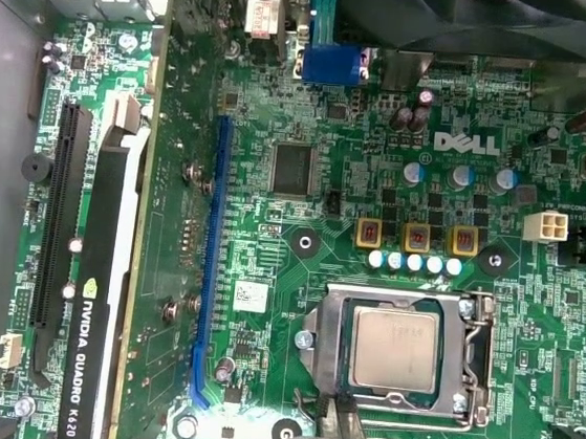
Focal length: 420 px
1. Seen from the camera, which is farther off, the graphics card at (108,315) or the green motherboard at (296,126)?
The green motherboard is more distant.
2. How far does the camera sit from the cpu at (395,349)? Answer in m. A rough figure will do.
That's 0.16 meters.
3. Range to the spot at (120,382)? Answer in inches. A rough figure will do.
4 inches.
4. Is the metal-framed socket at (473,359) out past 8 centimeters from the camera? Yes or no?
Yes
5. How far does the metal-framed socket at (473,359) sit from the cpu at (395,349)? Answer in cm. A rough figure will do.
~3 centimeters
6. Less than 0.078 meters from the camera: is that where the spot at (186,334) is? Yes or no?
No
